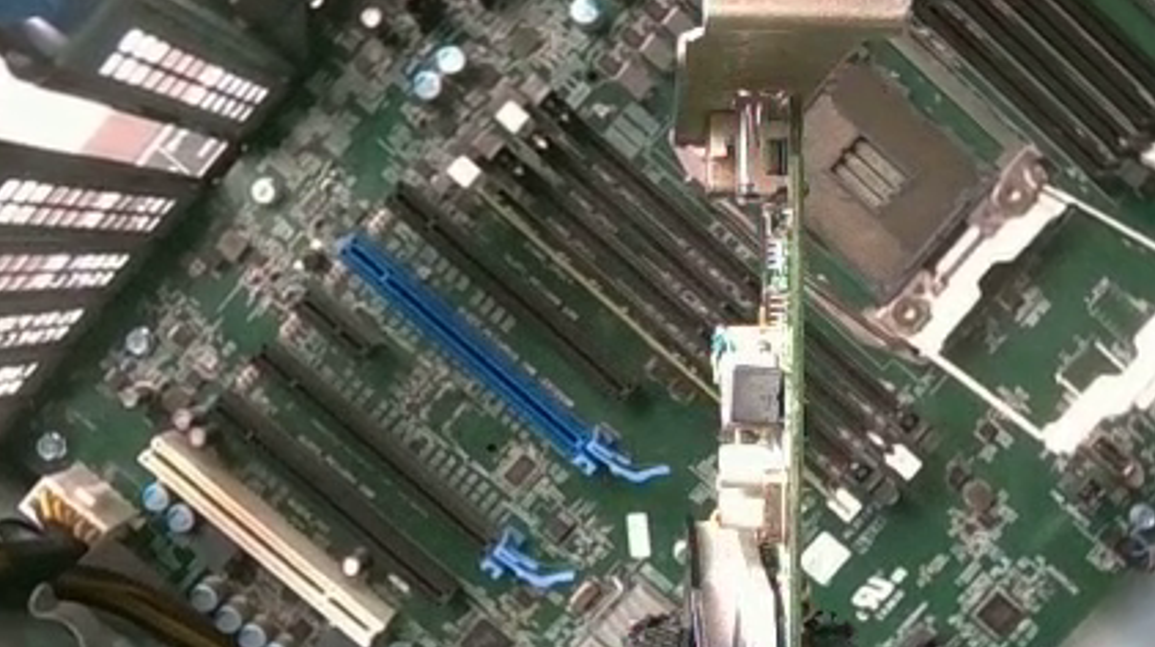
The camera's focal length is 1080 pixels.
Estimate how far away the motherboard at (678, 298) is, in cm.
32.5
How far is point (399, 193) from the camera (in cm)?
30.9
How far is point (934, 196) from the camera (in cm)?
32.0
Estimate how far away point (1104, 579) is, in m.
0.334
